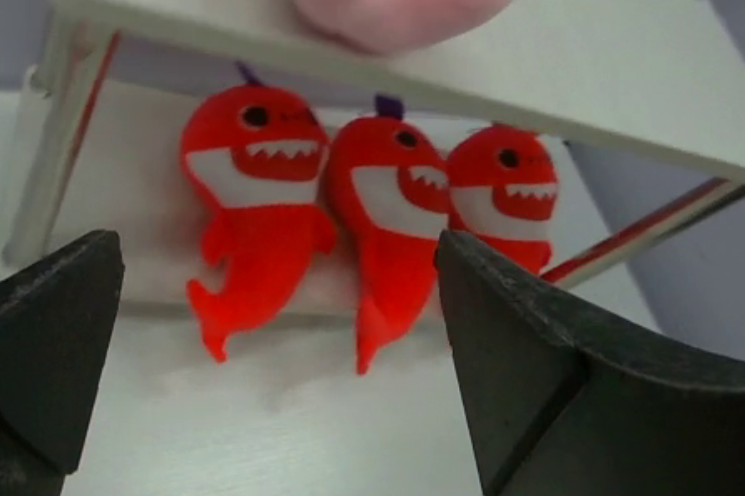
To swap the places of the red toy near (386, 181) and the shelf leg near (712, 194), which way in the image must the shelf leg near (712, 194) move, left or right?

Left

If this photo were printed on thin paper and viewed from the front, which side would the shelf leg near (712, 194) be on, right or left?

Right

